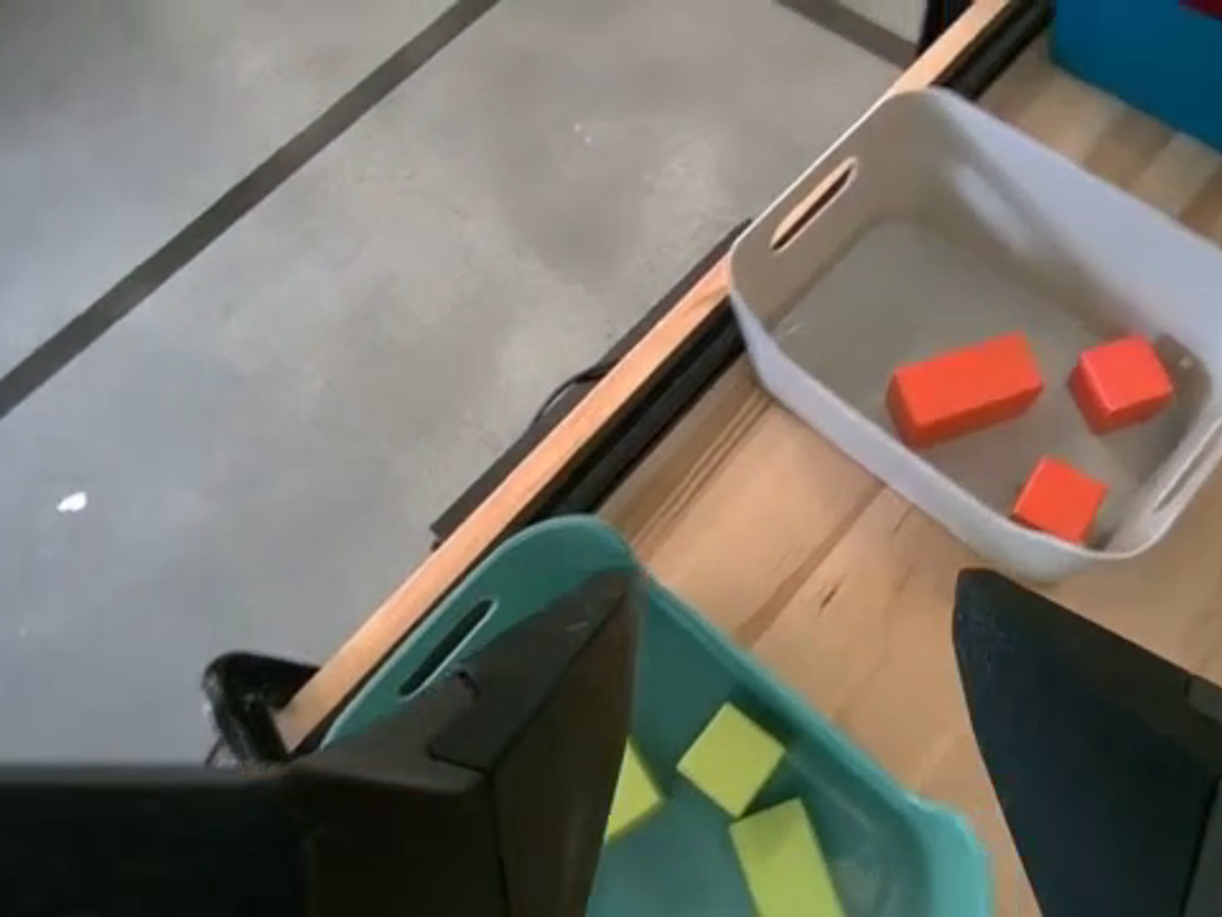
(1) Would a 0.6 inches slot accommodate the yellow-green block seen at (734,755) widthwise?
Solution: no
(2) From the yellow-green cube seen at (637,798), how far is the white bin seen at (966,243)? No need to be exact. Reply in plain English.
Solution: Close to 12 inches.
